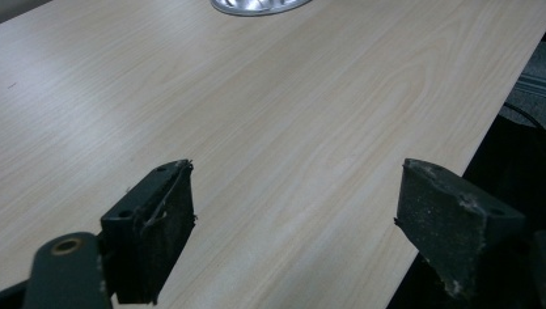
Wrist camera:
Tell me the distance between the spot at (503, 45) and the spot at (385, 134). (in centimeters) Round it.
15 centimeters
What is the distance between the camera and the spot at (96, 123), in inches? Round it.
9 inches
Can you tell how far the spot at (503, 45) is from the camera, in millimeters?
234 millimeters
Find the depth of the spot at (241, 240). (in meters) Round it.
0.16 meters
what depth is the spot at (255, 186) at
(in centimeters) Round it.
18 centimeters
